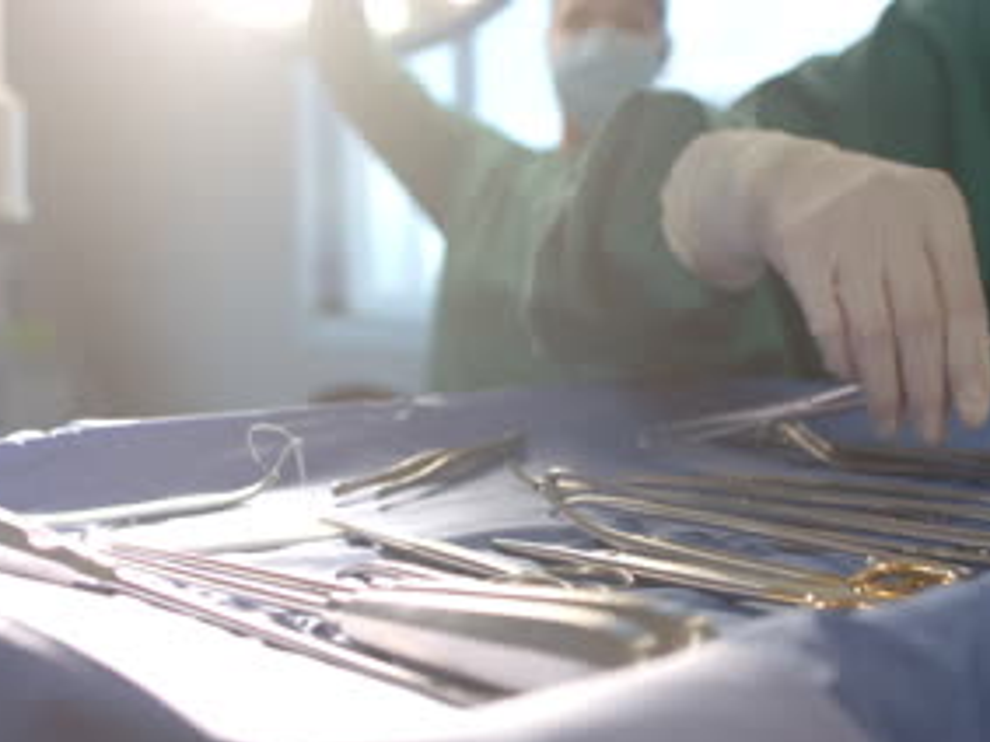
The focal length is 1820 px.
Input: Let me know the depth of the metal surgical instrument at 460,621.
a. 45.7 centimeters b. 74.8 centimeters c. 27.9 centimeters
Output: a. 45.7 centimeters
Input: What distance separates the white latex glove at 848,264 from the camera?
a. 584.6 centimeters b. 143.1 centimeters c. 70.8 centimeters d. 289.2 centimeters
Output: c. 70.8 centimeters
